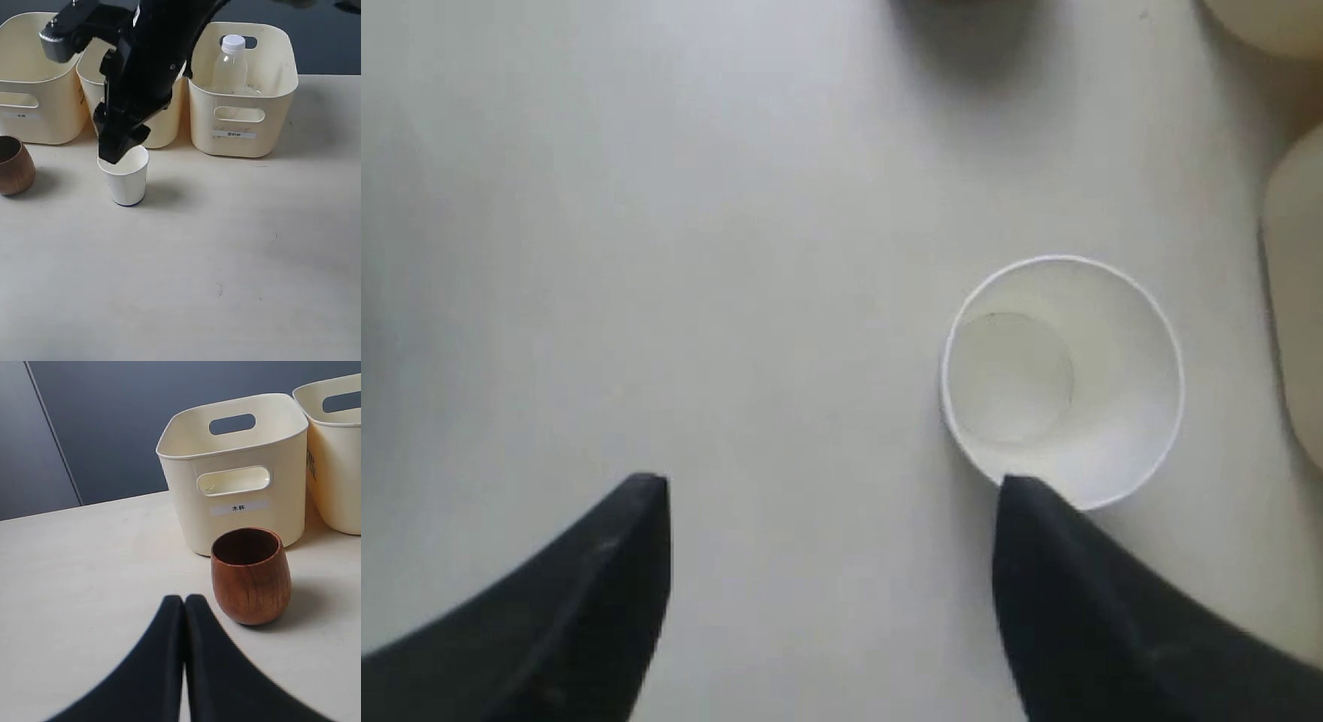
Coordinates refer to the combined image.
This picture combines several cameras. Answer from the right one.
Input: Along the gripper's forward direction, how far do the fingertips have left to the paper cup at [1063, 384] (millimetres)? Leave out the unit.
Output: 173
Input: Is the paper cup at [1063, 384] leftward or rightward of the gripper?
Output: right
